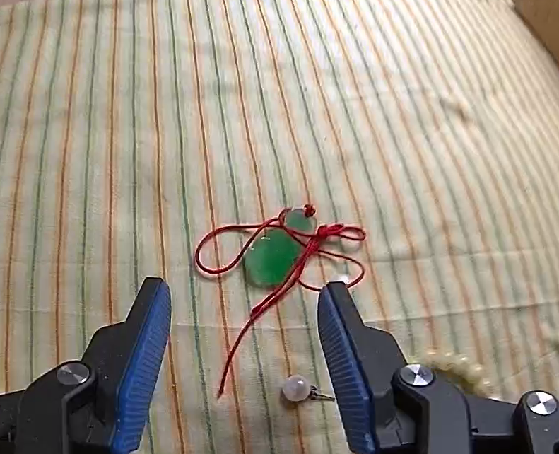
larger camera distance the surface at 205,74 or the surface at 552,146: The surface at 552,146
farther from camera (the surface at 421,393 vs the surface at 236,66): The surface at 236,66
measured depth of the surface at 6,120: 149 mm
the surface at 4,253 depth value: 129 mm
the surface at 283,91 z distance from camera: 185 mm
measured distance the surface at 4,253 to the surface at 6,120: 59 mm
